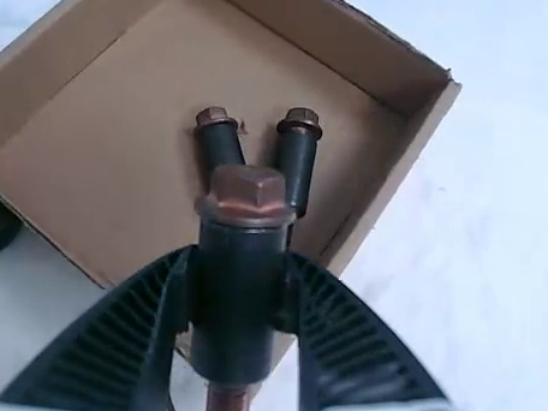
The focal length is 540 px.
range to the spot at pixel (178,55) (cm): 26.6
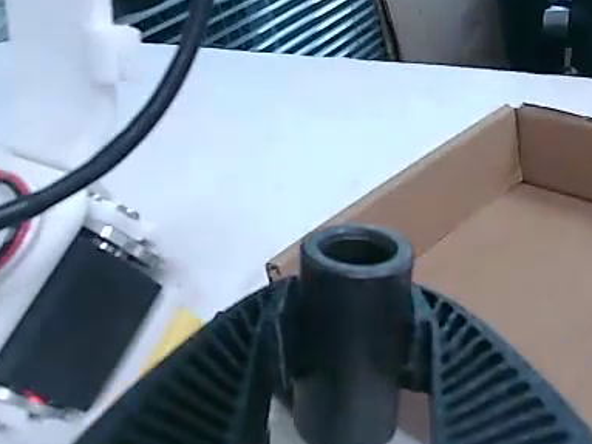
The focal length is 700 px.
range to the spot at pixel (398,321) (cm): 11.4
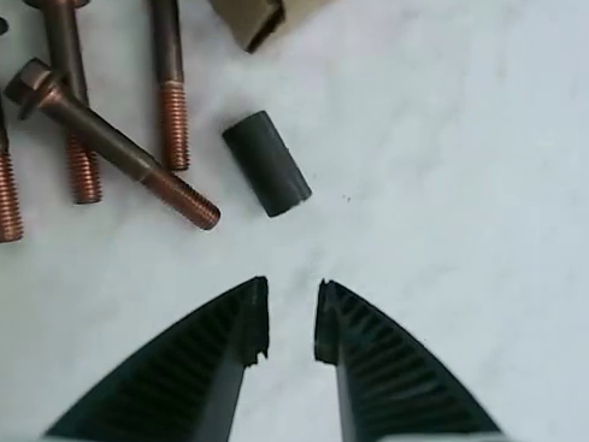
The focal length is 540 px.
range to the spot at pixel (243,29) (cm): 18.6
